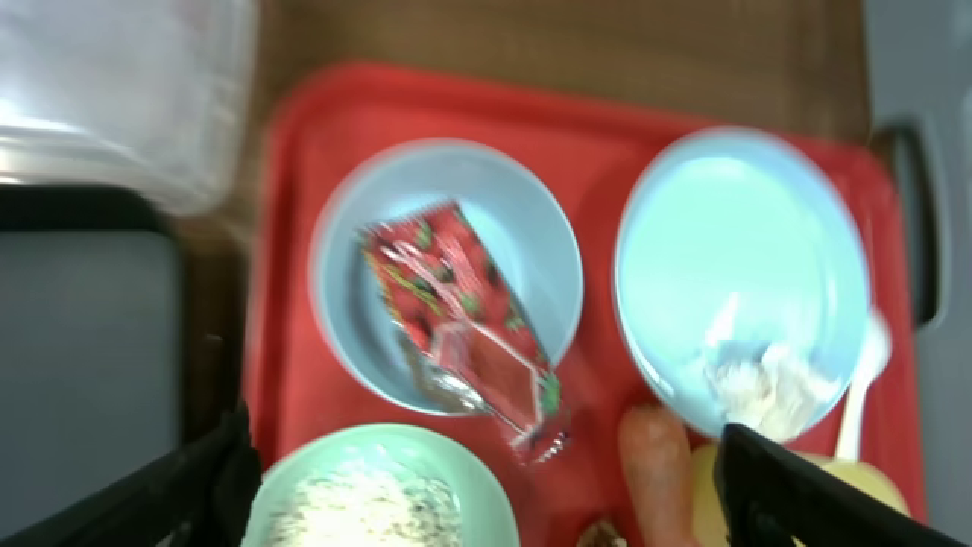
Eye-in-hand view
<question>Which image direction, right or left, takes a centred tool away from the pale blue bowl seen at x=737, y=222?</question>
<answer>left</answer>
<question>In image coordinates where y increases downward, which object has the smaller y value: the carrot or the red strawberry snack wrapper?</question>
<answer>the red strawberry snack wrapper</answer>
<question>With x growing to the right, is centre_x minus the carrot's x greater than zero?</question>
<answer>no</answer>
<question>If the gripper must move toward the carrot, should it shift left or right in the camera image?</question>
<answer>right</answer>
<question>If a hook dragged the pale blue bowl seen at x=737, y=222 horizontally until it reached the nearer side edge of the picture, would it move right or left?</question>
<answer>right</answer>
